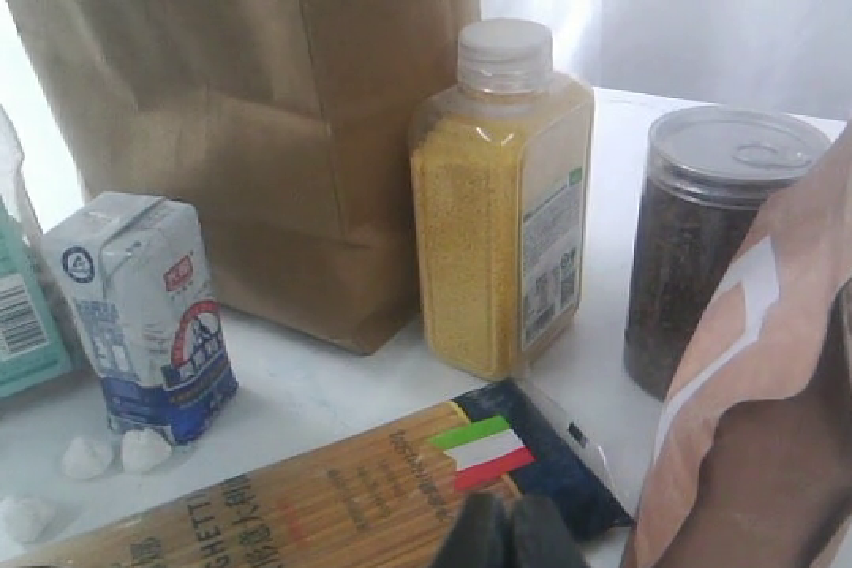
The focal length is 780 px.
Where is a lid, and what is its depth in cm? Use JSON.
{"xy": [503, 59], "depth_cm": 31.3}
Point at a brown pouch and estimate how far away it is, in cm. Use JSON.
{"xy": [770, 434], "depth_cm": 22.0}
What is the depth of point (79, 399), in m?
0.388
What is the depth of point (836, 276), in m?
0.194
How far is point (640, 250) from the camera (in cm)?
35.1
